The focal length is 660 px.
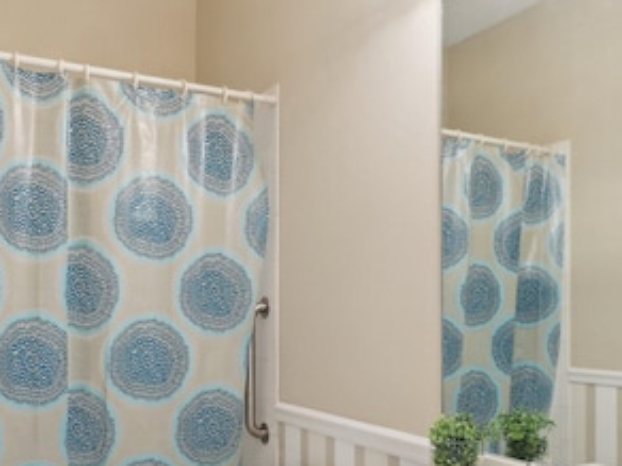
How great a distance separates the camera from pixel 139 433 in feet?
6.42

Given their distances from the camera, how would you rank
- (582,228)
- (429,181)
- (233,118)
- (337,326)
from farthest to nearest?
(233,118) → (337,326) → (429,181) → (582,228)

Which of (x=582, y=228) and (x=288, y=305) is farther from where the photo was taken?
(x=288, y=305)

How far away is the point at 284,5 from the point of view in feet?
7.22

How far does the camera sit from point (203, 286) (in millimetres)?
2094

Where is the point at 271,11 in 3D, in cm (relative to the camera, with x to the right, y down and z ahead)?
(-14, -72, 228)

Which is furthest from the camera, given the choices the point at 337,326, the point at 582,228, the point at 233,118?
the point at 233,118

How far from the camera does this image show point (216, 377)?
2.10 metres

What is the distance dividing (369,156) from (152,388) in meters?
0.97

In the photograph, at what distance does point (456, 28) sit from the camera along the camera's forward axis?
1.53 meters

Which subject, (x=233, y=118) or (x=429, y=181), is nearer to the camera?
(x=429, y=181)

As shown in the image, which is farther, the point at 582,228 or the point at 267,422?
the point at 267,422

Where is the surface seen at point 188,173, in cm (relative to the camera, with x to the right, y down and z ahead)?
(-40, -18, 212)

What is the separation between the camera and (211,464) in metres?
2.06

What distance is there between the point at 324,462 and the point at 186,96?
1.22 meters

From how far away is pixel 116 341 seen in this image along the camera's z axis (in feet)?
6.39

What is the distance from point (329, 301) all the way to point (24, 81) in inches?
42.8

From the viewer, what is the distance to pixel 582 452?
47.0 inches

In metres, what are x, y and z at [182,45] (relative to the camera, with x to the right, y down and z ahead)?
(-0.56, -0.79, 2.90)

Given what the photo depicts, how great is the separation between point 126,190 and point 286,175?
505 mm

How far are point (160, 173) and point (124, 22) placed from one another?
100cm

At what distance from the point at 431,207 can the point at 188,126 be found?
3.06 ft

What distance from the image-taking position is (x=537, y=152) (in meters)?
1.34
